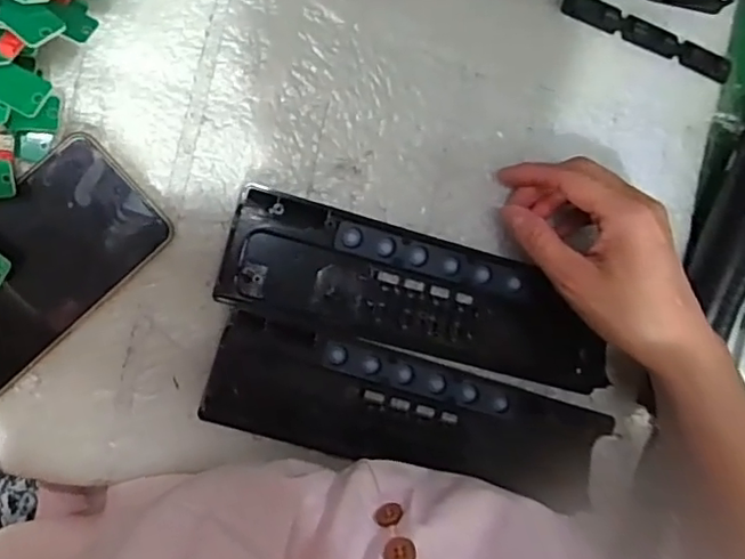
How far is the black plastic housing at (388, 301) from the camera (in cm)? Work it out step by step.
Edges: (225, 242), (605, 353)
Physical size ≈ 23.4 cm
Size in pixels = √((605 - 225)² + (353 - 242)²) = 396 px
Focal length ≈ 670 px
Distance from the camera = focal length × physical size / size in pixels = 670 × 23.4 / 396 = 39.6 cm
